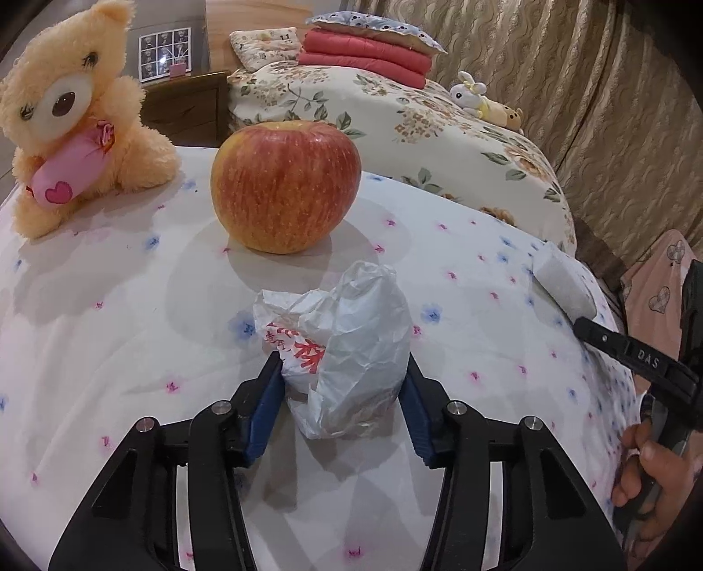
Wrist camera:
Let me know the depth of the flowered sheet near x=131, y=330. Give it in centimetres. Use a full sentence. Looking through the camera, the flowered sheet near x=131, y=330 is about 11.5 centimetres away.
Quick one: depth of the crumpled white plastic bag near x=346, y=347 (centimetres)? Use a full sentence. The camera sees the crumpled white plastic bag near x=346, y=347 at a depth of 8.1 centimetres.
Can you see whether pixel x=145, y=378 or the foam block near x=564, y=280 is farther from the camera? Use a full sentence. Looking at pixel x=145, y=378 and the foam block near x=564, y=280, the one further back is the foam block near x=564, y=280.
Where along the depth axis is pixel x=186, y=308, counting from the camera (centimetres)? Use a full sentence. The distance between the lens and pixel x=186, y=308 is 13.1 centimetres.
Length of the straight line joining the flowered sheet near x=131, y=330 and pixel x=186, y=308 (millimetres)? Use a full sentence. The distance from the flowered sheet near x=131, y=330 to pixel x=186, y=308 is 36 millimetres.
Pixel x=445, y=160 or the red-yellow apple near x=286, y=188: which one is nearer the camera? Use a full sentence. Of pixel x=445, y=160 and the red-yellow apple near x=286, y=188, the one in front from the camera's view is the red-yellow apple near x=286, y=188.
